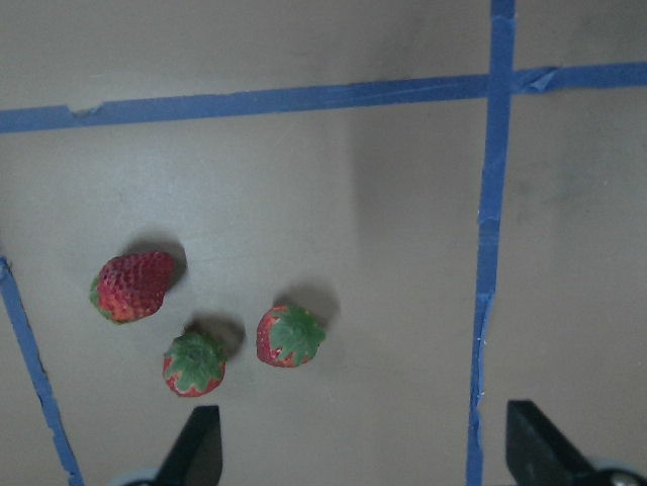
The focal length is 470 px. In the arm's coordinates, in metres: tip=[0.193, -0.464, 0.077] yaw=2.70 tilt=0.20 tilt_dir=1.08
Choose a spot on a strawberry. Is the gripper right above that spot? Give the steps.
Strawberry: at (290, 336)
Where the gripper would land: (351, 308)
Gap right in the image: about -0.028 m
Gap up in the image: about -0.001 m
Image right, in the arm's axes = (cos(yaw), sin(yaw)) = (cos(2.70), sin(2.70)) = (-0.904, 0.427)
Image up, in the arm's axes = (-sin(yaw), cos(yaw)) = (-0.427, -0.904)
Move = gap right * image right + gap up * image up = -0.028 * (-0.904, 0.427) + (-0.001) * (-0.427, -0.904) = (0.026, -0.011) m
Goal = tip + move = (0.193, -0.464) + (0.026, -0.011) = (0.219, -0.475) m
Length of the move = sqrt(0.026^2 + (-0.011)^2) = 0.028 m
Lined up (within 0.02 m)? 0.028 >= 0.02, so no
